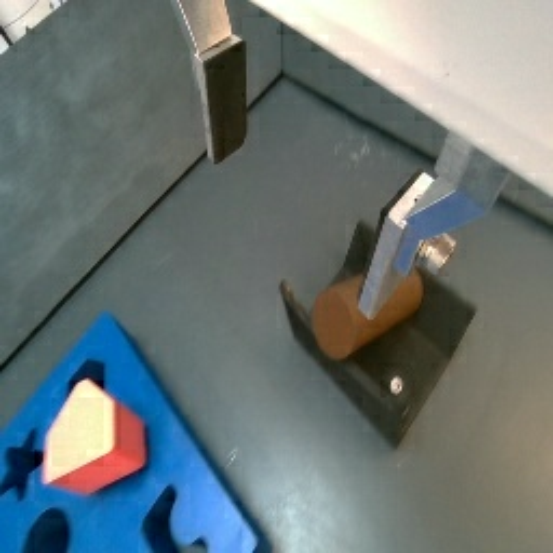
The distance between the lens and point (405, 351) is 0.30 m.
Relative to the camera, point (370, 284) sits at a depth of 0.12 m.
Looking at point (106, 411) and point (303, 135), the camera sits closer to point (106, 411).
From the lens, point (232, 385) is about 0.34 m away.
